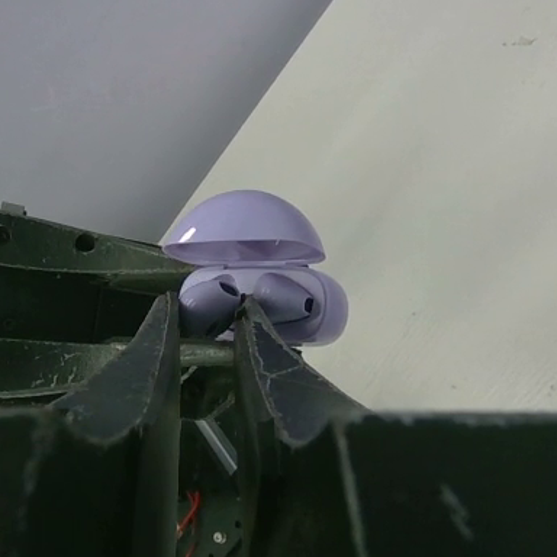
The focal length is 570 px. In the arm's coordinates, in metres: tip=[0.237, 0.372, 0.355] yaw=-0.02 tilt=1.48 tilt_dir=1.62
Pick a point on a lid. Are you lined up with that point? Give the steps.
Lid: pixel (238, 225)
Where the gripper would land, going straight down: (541, 477)
Gap right in the picture ≈ 0.014 m (as if seen from straight overhead; perspective puts the point's pixel left of the landing spot)
Gap up in the picture ≈ 0.017 m
Picture right, in the arm's axes = (cos(yaw), sin(yaw)) = (cos(-0.02), sin(-0.02)) = (1.000, -0.020)
Picture up, in the arm's axes = (-sin(yaw), cos(yaw)) = (0.020, 1.000)
Move = gap right × picture right + gap up × picture up = 0.014 × (1.000, -0.020) + 0.017 × (0.020, 1.000) = (0.014, 0.017) m
Goal = tip + move = (0.237, 0.372) + (0.014, 0.017) = (0.251, 0.389) m
Distance to move = √(0.014² + 0.017²) = 0.022 m
Lined up (within 0.02 m)? 0.022 ≥ 0.02, so no
